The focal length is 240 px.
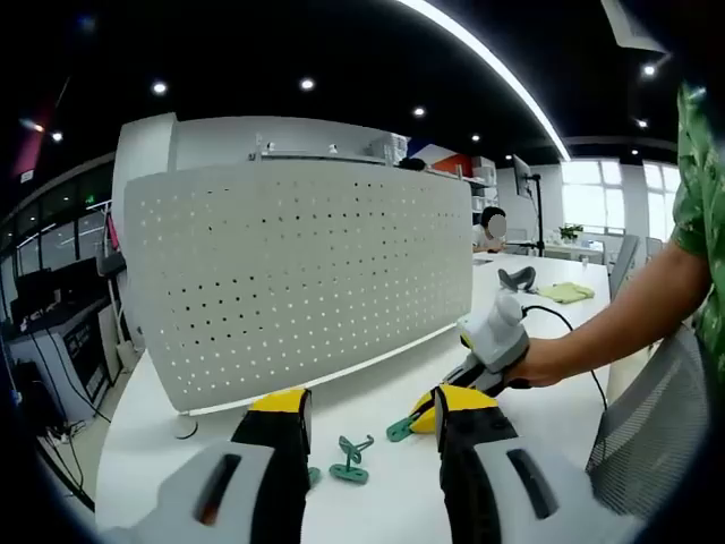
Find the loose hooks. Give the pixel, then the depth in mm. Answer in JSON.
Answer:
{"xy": [351, 459], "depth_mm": 224}

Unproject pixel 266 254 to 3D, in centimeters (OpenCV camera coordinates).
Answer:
(-14.4, -3.3, 31.5)

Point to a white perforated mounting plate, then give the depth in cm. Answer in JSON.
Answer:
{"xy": [295, 272], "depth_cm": 34.3}

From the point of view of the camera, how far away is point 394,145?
2688mm

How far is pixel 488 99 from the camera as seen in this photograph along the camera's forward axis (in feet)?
8.090

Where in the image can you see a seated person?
(493, 227)

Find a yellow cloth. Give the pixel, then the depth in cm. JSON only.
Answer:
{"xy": [566, 292], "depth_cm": 67.7}

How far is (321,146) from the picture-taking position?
2728 millimetres

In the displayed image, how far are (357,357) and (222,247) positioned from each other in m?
0.298

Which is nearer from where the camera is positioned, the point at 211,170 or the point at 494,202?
the point at 211,170

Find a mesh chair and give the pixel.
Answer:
(651,419)

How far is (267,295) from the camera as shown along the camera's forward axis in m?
0.324

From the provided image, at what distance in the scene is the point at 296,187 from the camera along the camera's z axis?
1.061 feet

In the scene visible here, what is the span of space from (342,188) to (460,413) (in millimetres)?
357

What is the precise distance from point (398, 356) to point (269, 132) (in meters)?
2.956

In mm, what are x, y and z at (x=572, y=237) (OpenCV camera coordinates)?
(3219, -635, 2720)

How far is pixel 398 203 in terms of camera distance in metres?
0.429

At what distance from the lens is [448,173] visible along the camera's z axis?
3.352 meters

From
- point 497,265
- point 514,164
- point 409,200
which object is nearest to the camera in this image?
point 409,200

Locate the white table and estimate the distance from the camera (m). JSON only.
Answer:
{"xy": [374, 385], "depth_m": 0.377}

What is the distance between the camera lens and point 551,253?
8.495 ft

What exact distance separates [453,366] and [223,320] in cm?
39.8

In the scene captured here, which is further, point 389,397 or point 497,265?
point 497,265
